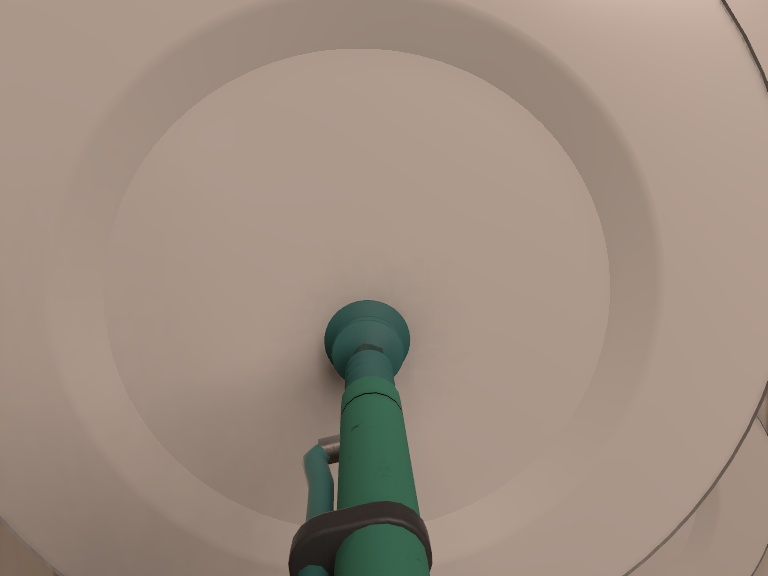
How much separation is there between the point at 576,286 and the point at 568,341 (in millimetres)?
22

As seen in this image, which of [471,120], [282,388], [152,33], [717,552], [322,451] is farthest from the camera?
[717,552]

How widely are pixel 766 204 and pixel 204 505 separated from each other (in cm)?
24.1

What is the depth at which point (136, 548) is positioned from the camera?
23.7 centimetres

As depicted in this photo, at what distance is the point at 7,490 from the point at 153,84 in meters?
0.16

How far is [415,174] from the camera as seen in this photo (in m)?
0.21

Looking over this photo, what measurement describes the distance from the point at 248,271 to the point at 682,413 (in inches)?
6.98

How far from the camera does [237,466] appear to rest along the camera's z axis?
239 millimetres

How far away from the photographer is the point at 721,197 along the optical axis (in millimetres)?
210

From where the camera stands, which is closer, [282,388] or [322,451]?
[322,451]

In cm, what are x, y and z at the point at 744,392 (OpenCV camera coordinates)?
(14.1, 4.1, 23.2)

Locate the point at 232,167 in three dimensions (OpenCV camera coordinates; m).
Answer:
(-0.053, -0.042, 0.206)

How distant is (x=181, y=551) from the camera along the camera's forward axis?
239 millimetres

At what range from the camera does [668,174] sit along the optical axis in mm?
208

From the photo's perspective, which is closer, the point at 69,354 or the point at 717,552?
the point at 69,354

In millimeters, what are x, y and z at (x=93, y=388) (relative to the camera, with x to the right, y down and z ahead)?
(-108, 38, 221)

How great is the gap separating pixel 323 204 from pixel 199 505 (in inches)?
5.17

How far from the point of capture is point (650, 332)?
0.23 metres

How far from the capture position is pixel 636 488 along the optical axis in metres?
0.24

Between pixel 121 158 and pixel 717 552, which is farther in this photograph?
pixel 717 552

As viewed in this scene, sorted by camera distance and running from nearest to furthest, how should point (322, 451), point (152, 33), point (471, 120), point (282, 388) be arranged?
1. point (322, 451)
2. point (152, 33)
3. point (471, 120)
4. point (282, 388)

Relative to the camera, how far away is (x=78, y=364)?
21.8cm

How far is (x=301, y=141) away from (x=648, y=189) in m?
0.12
